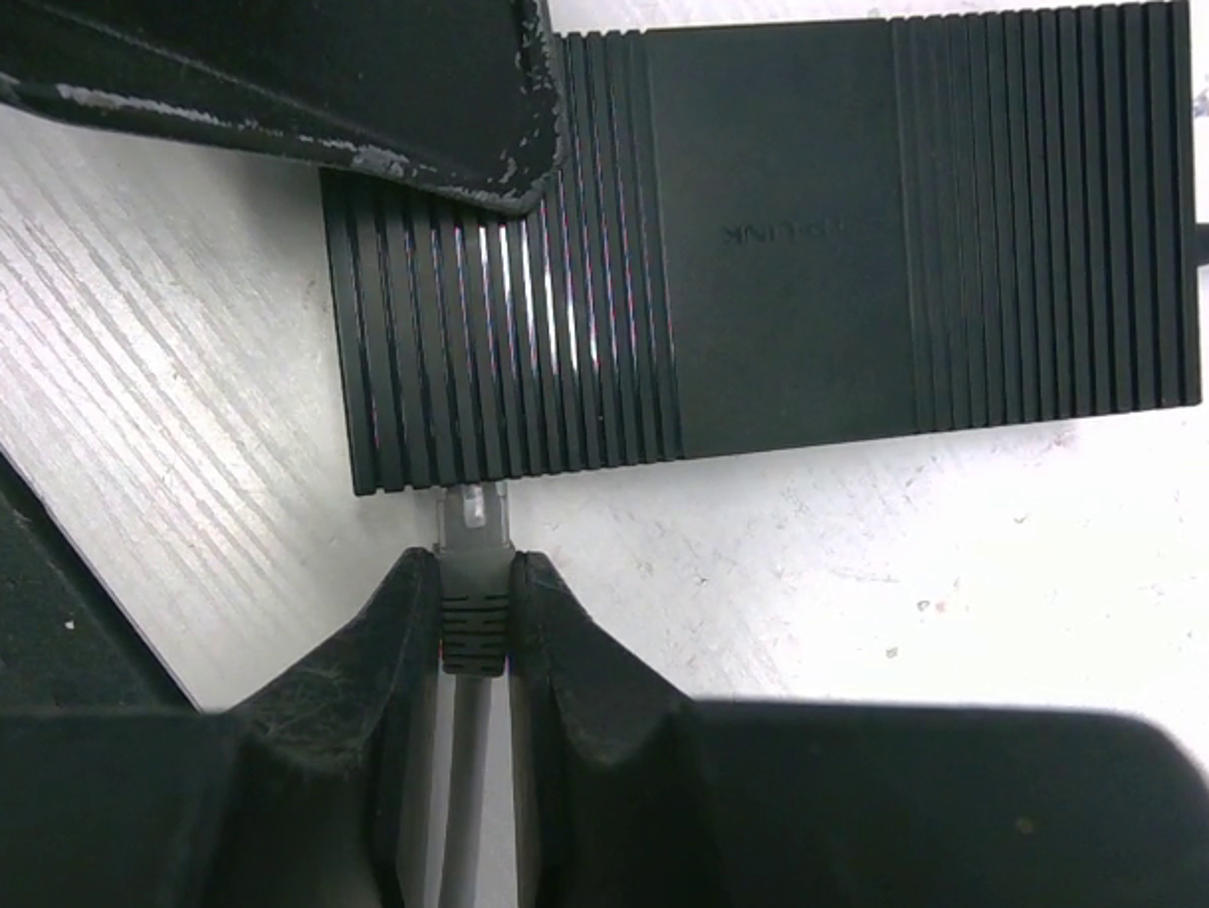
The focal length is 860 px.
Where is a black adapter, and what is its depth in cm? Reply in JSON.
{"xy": [851, 244], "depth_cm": 13.2}
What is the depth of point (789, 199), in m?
0.13
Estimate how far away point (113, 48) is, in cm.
7.8
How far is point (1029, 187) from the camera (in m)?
0.13
